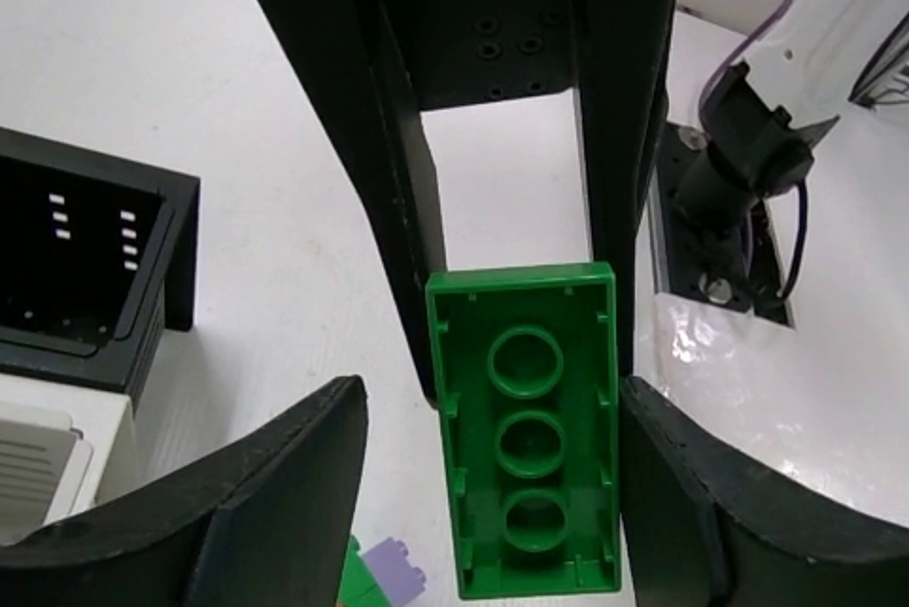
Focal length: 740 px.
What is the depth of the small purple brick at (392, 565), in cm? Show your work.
Actual size ≈ 3.2 cm
Edge pixels: (378, 543), (413, 599)
Apparent size = sqrt((413 - 378)^2 + (599 - 543)^2) = 66 px
Depth = focal length * actual size / apparent size = 740 * 3.2 / 66 = 35.9 cm
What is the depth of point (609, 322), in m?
0.128
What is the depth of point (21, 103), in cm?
46.0
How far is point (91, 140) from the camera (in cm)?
46.5
